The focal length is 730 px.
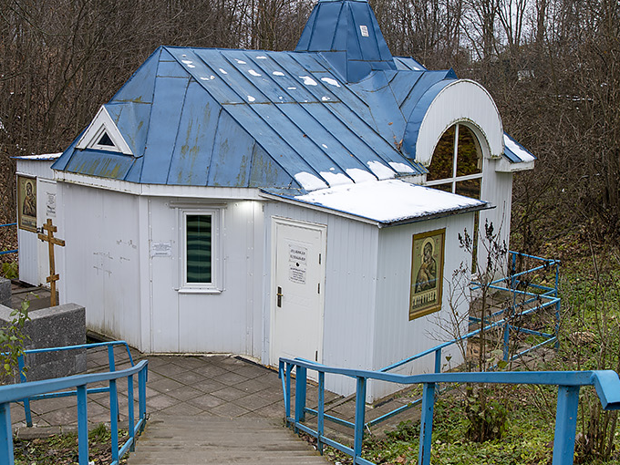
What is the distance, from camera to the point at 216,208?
38.2 ft

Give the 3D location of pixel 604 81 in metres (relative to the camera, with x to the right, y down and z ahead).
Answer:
(7.50, -3.90, 19.55)

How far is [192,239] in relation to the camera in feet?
38.5

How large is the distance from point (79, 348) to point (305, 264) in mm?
3459

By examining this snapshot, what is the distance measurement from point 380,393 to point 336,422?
0.97 m

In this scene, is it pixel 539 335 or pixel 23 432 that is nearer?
pixel 23 432

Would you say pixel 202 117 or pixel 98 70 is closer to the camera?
pixel 202 117

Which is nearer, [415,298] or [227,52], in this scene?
[415,298]

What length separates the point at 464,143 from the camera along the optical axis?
575 inches

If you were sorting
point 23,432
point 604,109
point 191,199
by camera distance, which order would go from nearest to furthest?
point 23,432
point 191,199
point 604,109

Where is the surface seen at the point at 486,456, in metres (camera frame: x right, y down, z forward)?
(1.62, 2.08, 7.13)

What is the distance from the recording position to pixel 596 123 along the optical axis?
1972 cm

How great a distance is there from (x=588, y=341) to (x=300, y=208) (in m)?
5.20

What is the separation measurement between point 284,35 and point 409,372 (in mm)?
21651

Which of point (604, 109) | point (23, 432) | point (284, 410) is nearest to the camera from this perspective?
point (23, 432)

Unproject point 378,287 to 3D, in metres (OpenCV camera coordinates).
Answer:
(0.90, 0.74, 10.10)

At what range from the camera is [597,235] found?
755 inches

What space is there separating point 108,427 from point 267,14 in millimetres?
23189

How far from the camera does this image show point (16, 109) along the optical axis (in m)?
20.7

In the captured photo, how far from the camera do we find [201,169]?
37.6 ft

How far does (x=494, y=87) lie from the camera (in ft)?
102

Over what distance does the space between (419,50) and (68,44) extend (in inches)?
836

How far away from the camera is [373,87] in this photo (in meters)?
14.5
